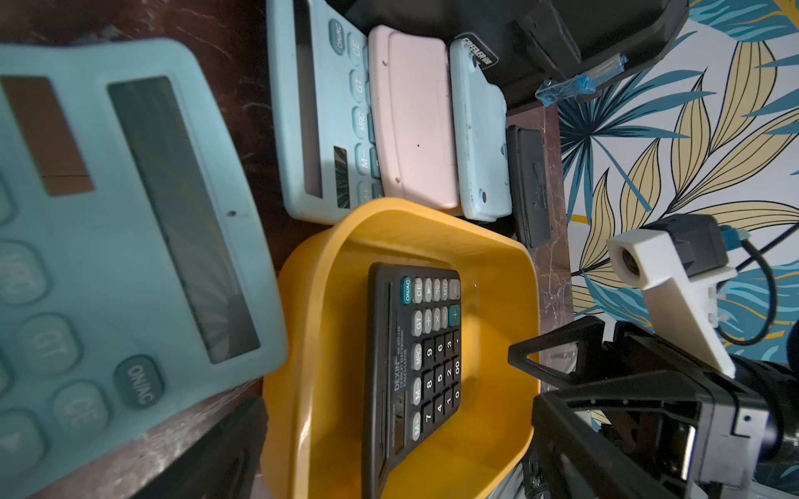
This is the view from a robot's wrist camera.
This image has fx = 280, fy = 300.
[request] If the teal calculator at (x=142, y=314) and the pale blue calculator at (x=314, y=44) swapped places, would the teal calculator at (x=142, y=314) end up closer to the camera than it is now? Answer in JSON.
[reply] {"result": "no"}
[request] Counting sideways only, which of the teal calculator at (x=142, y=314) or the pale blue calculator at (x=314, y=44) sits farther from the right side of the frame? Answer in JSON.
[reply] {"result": "the teal calculator"}
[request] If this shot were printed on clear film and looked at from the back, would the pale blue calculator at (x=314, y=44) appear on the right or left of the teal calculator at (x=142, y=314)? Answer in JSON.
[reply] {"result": "left"}
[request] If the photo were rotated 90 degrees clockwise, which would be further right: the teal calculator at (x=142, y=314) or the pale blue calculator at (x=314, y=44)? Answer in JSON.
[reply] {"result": "the pale blue calculator"}
